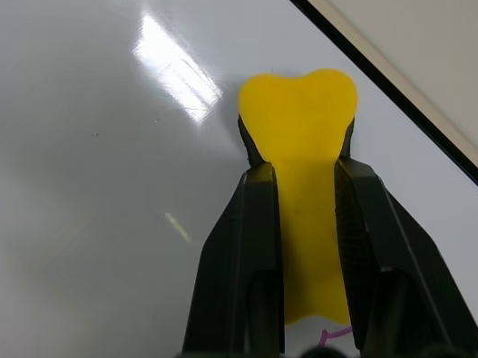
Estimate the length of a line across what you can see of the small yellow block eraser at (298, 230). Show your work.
Physical size: about 6.4 cm
Endpoints: (298, 77), (298, 319)
Size in pixels = 319 - 77 = 242 px
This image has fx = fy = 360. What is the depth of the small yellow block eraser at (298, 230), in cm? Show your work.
Depth = focal length * physical size / size in pixels = 360 * 6.4 / 242 = 9.5 cm
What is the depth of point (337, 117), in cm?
10.2
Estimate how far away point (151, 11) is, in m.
0.12
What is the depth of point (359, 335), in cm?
7.2
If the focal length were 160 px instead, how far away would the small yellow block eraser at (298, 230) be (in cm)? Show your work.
Depth = focal length * physical size / size in pixels = 160 * 6.4 / 242 = 4.2 cm
